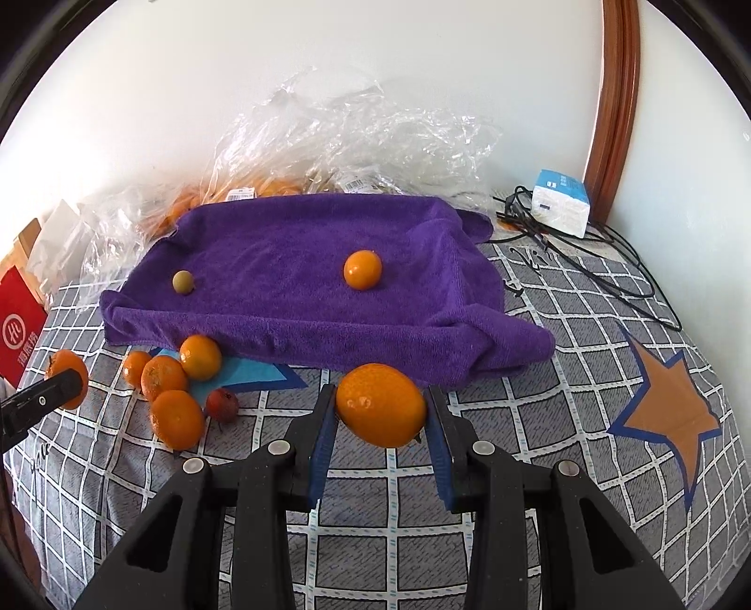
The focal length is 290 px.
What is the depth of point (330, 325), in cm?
17.8
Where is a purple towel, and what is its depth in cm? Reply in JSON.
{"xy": [291, 263], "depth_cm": 27.5}
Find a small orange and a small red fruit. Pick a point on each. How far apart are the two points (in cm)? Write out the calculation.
Small orange: pixel (363, 269), depth ≈ 23.2 cm
Small red fruit: pixel (222, 405), depth ≈ 15.9 cm
Offset in the image plane ≈ 12.9 cm
Depth offset = 23.2 − 15.9 = 7.3 cm
Total distance = √(offset in the image plane² + depth offset²) = √(12.9² + 7.3²) = 14.8 cm
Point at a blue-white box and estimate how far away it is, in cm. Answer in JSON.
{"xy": [561, 202], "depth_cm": 31.9}
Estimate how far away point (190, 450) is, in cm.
15.0
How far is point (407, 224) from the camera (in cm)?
31.7
